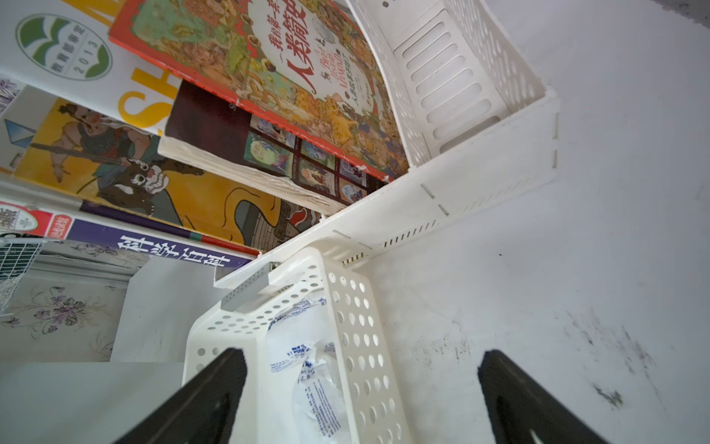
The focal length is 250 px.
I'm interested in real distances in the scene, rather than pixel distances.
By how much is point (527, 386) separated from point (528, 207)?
0.160 metres

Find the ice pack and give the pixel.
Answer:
[307, 369]

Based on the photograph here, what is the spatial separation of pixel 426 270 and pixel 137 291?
819mm

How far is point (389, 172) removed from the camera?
0.745 ft

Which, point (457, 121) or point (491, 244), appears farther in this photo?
point (457, 121)

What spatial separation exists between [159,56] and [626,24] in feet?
1.075

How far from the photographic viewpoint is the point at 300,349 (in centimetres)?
23.3

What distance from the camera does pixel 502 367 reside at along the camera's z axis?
0.082 m

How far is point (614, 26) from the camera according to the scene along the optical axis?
201 millimetres

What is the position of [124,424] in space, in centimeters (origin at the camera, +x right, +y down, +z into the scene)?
(-23.5, 19.2, 25.0)

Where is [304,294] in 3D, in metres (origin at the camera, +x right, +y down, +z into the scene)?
(-0.055, 0.072, 0.259)

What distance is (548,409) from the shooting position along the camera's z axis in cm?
6.5

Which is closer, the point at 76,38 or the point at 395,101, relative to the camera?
the point at 76,38

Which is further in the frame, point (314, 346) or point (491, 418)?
point (314, 346)

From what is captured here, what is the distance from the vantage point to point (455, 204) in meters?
0.200

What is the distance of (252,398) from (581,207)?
0.370 metres

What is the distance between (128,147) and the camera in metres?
0.160

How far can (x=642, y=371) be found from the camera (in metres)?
0.139
